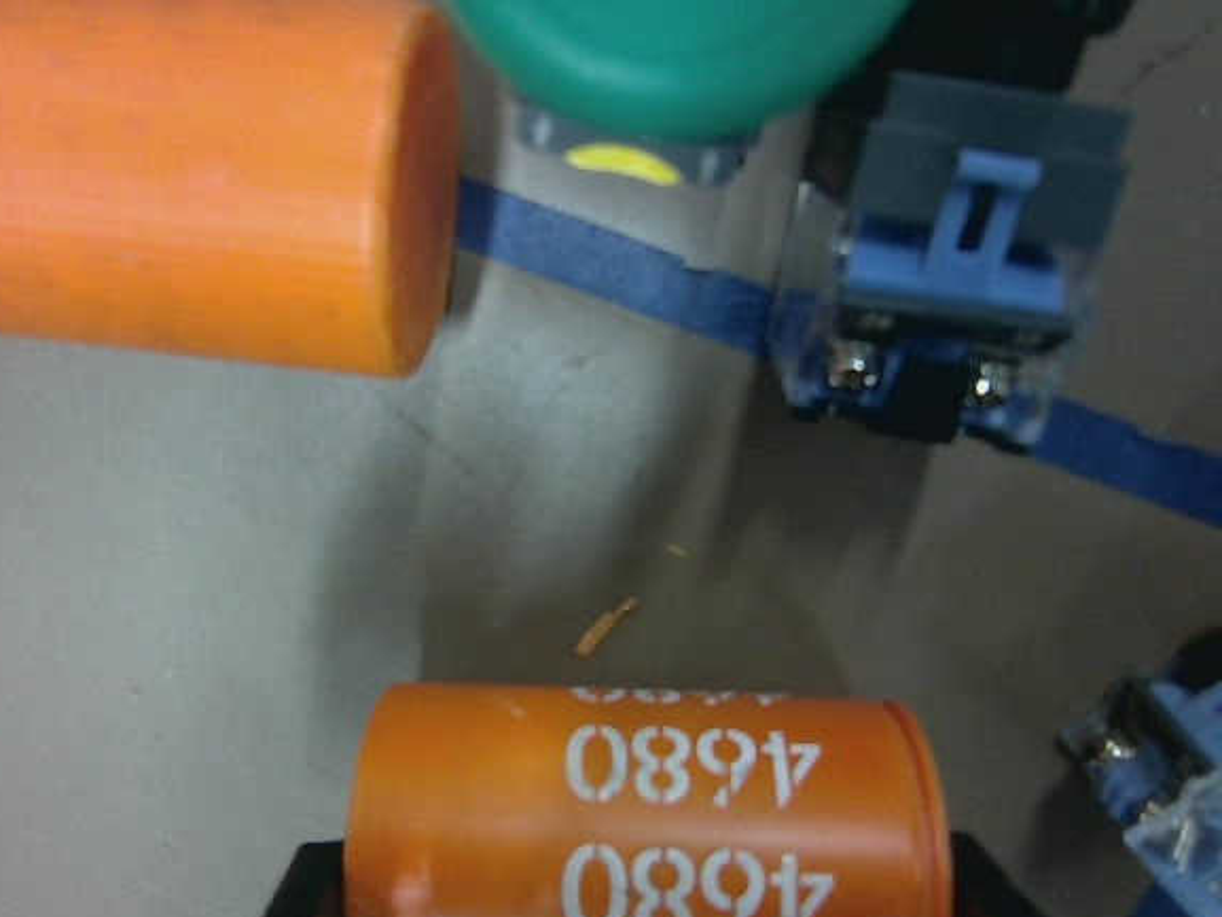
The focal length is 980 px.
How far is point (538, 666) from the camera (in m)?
0.168
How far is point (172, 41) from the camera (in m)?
0.106
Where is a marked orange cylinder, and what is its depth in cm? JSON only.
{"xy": [583, 848], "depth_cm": 11.4}
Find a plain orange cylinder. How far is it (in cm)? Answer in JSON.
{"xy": [208, 178], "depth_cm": 10.6}
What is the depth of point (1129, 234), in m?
0.140
